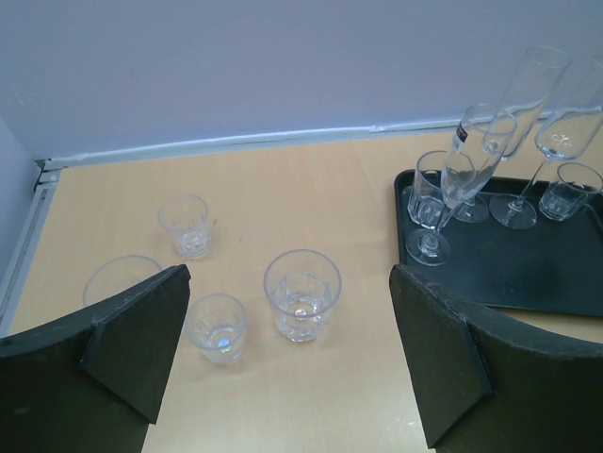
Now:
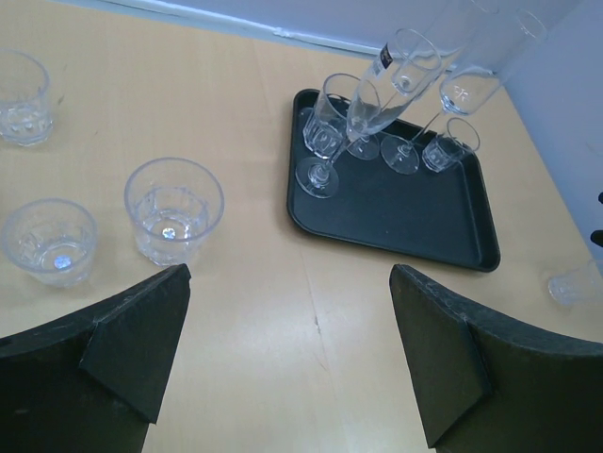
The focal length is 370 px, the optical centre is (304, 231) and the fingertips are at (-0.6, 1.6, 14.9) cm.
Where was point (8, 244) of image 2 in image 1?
[190, 331]
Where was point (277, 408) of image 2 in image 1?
out of view
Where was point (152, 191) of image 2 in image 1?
[283, 279]
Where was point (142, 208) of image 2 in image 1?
[278, 294]
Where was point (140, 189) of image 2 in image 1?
[275, 278]
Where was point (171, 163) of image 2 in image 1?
[296, 254]
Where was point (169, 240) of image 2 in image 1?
[301, 318]
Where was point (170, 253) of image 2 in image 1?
[303, 330]
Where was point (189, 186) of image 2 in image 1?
[312, 271]
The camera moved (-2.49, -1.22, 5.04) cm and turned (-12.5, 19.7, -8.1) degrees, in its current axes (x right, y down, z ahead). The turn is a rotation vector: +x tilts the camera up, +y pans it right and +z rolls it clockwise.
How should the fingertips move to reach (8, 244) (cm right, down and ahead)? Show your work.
Same point in image 1: (190, 331)
Lens distortion: small, but the parallax is too slight for a reliable depth
Depth by eye ≈ 28.5 cm
Right of the camera ≈ -23.1 cm
Down from the camera ≈ 1.0 cm
From the fingertips = (right, down, depth) - fingertips = (-23.1, 1.0, 28.5) - (-0.6, 1.6, 14.9) = (-22.5, -0.6, 13.6) cm
Between the fingers? no
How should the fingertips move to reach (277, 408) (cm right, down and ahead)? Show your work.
Same point in image 1: out of view, so can't triangulate
Depth by eye ≈ 36.5 cm
Right of the camera = (x - centre x) · depth / focal length = (277 - 304) · 36.5 / 370 = -2.7 cm
Down from the camera = (y - centre y) · depth / focal length = (408 - 231) · 36.5 / 370 = 17.5 cm
From the fingertips = (right, down, depth) - fingertips = (-2.7, 17.5, 36.5) - (-0.6, 1.6, 14.9) = (-2.1, 15.9, 21.6) cm
Between the fingers? no
